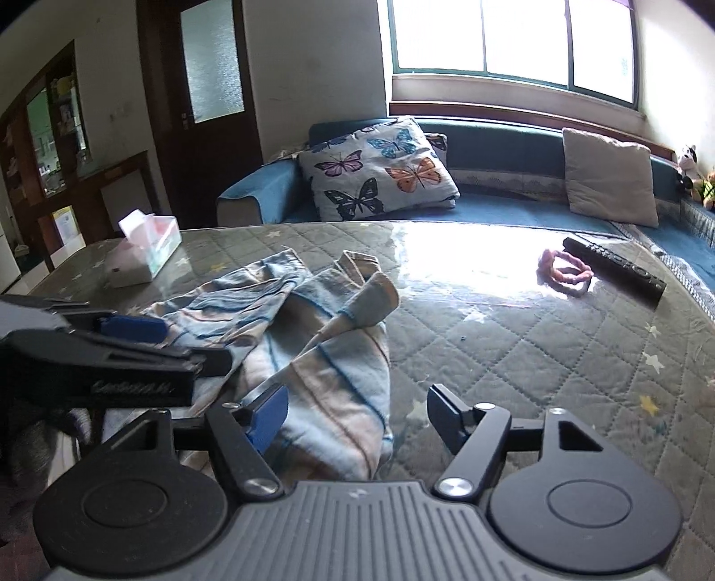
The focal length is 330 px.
Question: Give me the direct distance from the black remote at pixel column 615, row 271 to the point at column 382, row 368. Use meters. No need to be exact.
Answer: 0.3

Question: Where along the depth axis is the black remote at pixel column 615, row 271, counting from the camera in meters? No need to be exact.
Answer: 0.3

Question: Depth to the point at column 342, row 114, please. Use meters. No need to be exact.
Answer: 1.6

Question: Let me know the depth of the point at column 537, row 65. Use meters. No need to be exact.
Answer: 1.7

